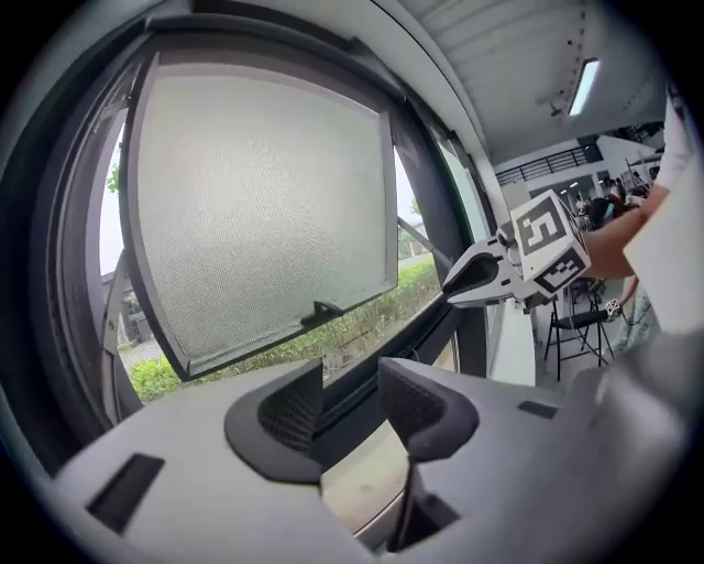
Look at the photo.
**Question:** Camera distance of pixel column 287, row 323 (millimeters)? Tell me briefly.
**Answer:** Pixel column 287, row 323 is at a depth of 458 mm.

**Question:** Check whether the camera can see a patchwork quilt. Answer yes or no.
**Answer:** No.

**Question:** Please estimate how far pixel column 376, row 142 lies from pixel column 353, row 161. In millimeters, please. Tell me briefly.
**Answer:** Measured point to point, pixel column 376, row 142 and pixel column 353, row 161 are 178 mm apart.

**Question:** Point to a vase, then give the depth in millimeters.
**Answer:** I can't tell, because I don't see any vase.

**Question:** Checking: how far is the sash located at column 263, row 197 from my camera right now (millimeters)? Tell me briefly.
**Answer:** The sash located at column 263, row 197 has a depth from the camera of 356 mm.

